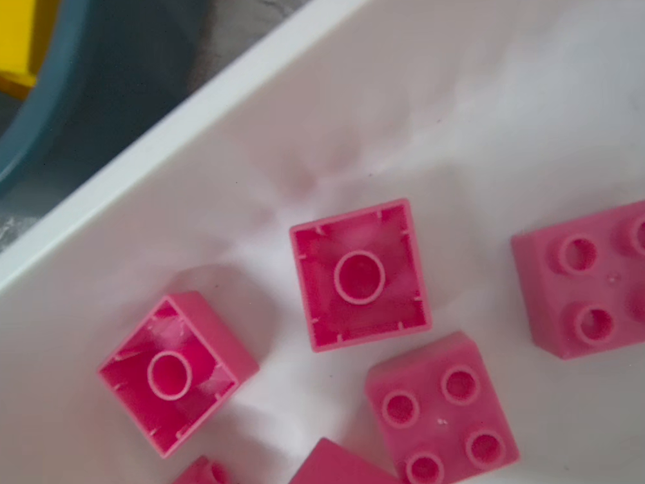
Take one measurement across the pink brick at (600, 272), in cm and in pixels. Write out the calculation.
True span ≈ 3.1 cm
Edges: (587, 216), (619, 347)
Span in pixels = √((619 - 587)² + (347 - 216)²) = 135 px
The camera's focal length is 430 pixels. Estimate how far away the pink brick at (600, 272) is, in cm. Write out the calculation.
Depth = focal length · true span / span in pixels = 430 · 3.1 / 135 = 9.9 cm
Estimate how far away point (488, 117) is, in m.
0.13
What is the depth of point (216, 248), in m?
0.13
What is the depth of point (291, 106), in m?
0.08
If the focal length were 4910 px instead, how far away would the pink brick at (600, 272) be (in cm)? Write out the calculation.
Depth = focal length · true span / span in pixels = 4910 · 3.1 / 135 = 112.7 cm
